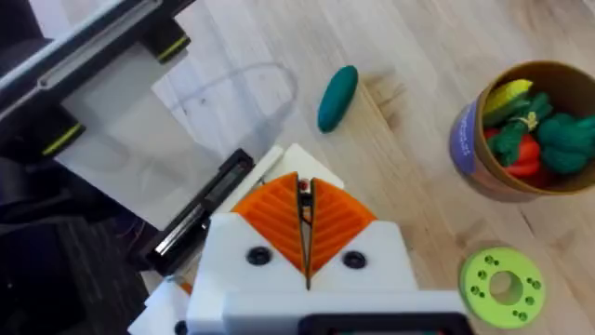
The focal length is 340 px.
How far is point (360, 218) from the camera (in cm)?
15.6
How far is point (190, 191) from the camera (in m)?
0.224
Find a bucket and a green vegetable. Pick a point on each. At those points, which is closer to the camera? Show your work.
Bucket: at (521, 131), depth: about 35.2 cm
Green vegetable: at (337, 97), depth: about 41.4 cm
Depths: 35.2 < 41.4
Answer: bucket
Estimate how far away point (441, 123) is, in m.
0.435
